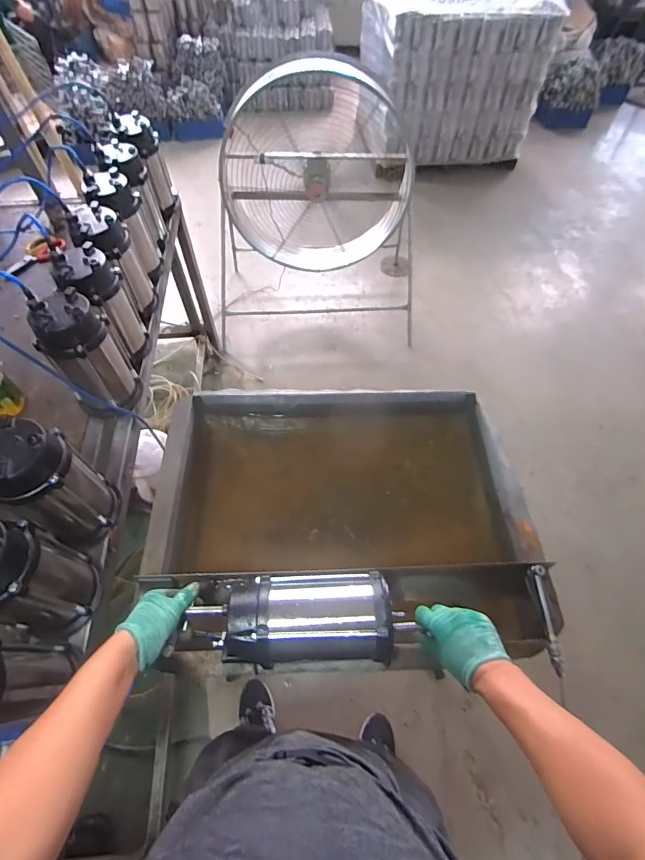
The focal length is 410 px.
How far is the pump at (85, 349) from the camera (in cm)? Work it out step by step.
Opposite edges: (34, 296), (127, 408)
Real span ≈ 31.5 cm
Span in pixels = √((127 − 34)² + (408 − 296)²) = 146 px
Depth = focal length × real span / span in pixels = 410 × 31.5 / 146 = 88.5 cm
